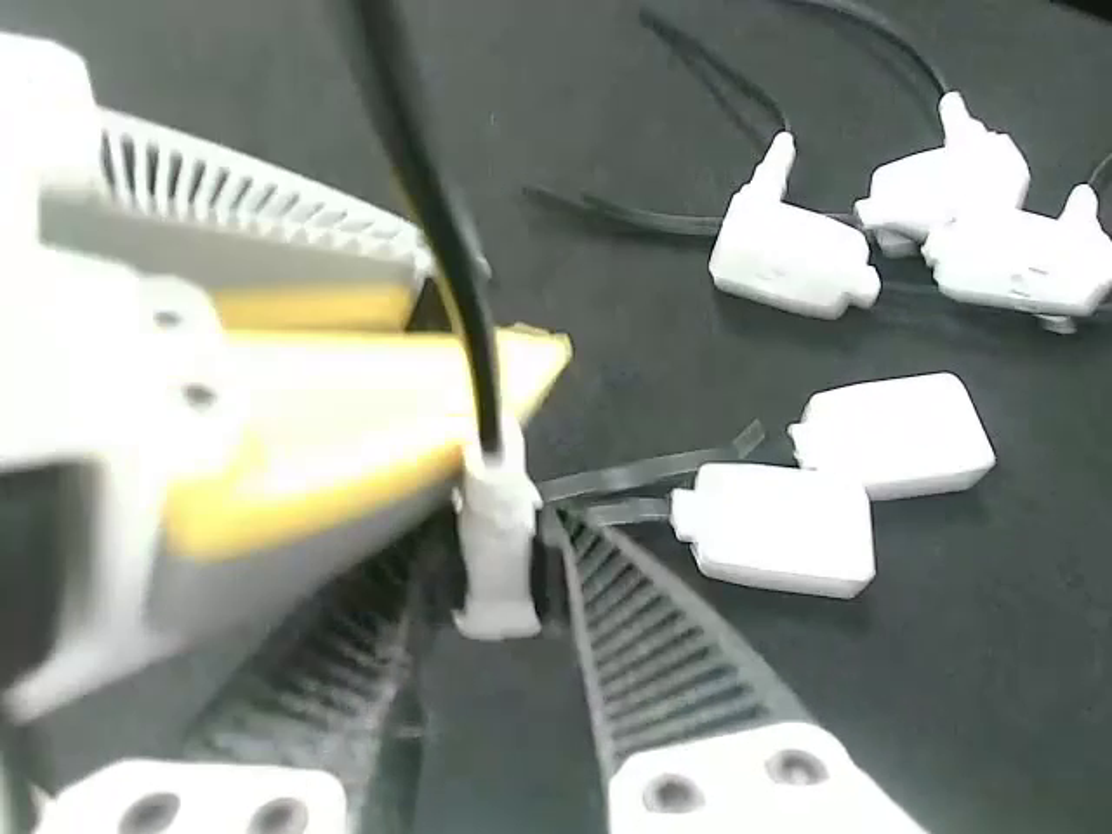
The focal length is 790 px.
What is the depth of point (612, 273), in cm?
30.4
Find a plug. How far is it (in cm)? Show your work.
Location: (494, 520)
Edges: (457, 526), (536, 526)
Apparent size = 536 − 457 = 79 px
Real size ≈ 1.2 cm
Depth = focal length × real size ÷ apparent size = 790 × 1.2 ÷ 79 = 12.0 cm
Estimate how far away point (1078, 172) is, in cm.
32.0
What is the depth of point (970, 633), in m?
0.233
